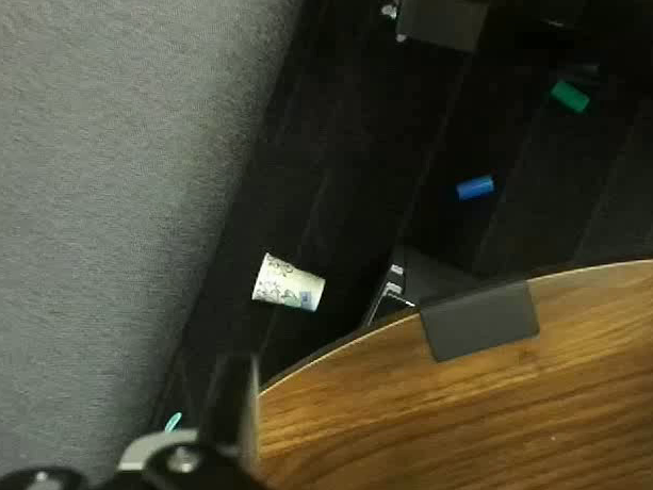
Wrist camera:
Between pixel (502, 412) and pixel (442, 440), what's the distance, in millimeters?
31
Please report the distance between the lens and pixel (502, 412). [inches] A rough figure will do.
14
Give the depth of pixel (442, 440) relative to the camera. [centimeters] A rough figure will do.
37
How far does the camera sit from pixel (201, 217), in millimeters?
776
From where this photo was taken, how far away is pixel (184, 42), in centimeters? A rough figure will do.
73
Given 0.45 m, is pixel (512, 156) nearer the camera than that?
no
